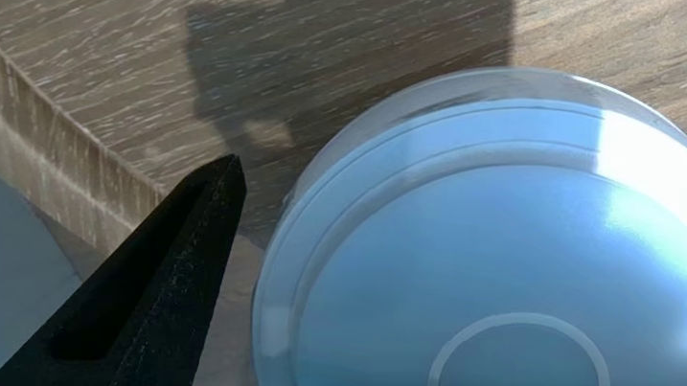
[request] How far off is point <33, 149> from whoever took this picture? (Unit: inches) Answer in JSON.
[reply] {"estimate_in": 6.0}
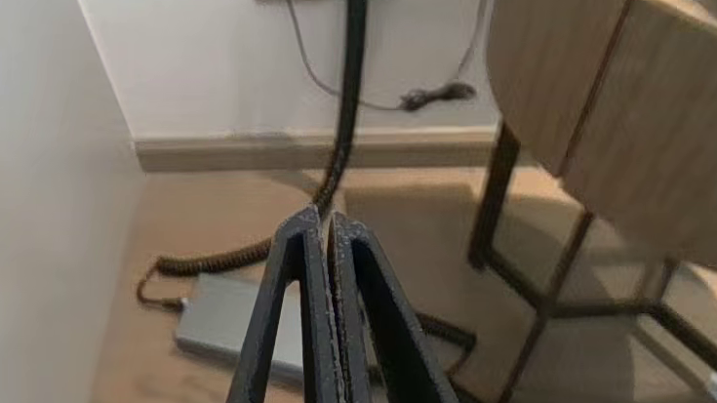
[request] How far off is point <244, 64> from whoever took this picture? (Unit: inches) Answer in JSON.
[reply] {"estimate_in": 34.8}
